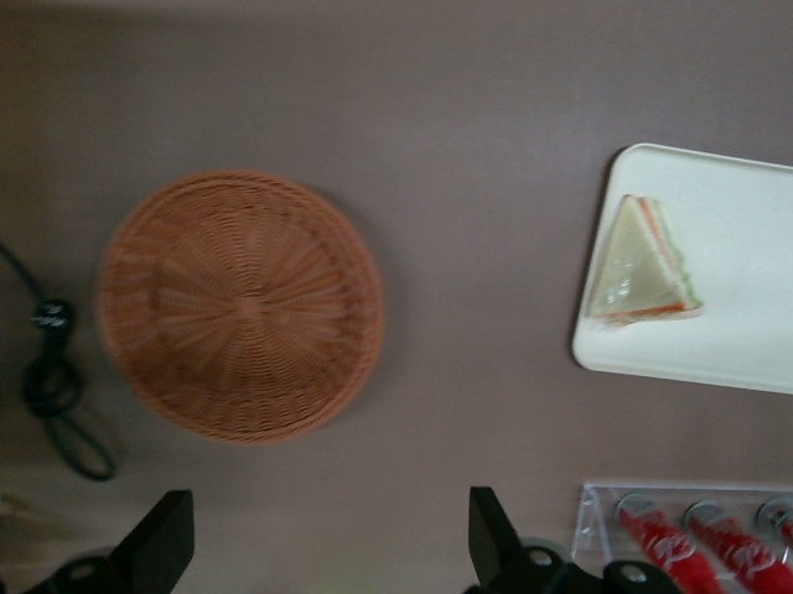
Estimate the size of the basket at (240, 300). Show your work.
Real size ≈ 28.8 cm
Edges: (102, 278), (381, 334)
Size in the image = √((381 − 102)² + (334 − 278)²) = 285 px
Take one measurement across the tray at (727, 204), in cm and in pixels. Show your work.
Real size ≈ 26.7 cm
Edges: (681, 379), (708, 153)
Size in the image = √((708 − 681)² + (379 − 153)²) = 228 px
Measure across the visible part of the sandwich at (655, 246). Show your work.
Real size ≈ 13.5 cm
Edges: (643, 320), (662, 204)
Size in the image = √((662 − 643)² + (320 − 204)²) = 118 px
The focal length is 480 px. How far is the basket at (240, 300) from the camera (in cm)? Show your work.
Distance from the camera = focal length × real size / size in the image = 480 × 28.8 / 285 = 48.5 cm
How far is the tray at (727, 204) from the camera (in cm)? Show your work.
Distance from the camera = focal length × real size / size in the image = 480 × 26.7 / 228 = 56.2 cm
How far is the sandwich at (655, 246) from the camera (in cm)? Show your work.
Distance from the camera = focal length × real size / size in the image = 480 × 13.5 / 118 = 54.9 cm
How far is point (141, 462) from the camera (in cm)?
56.2
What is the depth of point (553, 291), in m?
0.561
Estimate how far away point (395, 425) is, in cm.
57.5
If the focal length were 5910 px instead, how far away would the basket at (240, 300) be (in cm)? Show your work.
Distance from the camera = focal length × real size / size in the image = 5910 × 28.8 / 285 = 597.2 cm
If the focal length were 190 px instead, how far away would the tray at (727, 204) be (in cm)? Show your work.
Distance from the camera = focal length × real size / size in the image = 190 × 26.7 / 228 = 22.2 cm
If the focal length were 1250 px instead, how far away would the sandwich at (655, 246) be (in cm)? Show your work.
Distance from the camera = focal length × real size / size in the image = 1250 × 13.5 / 118 = 143.0 cm
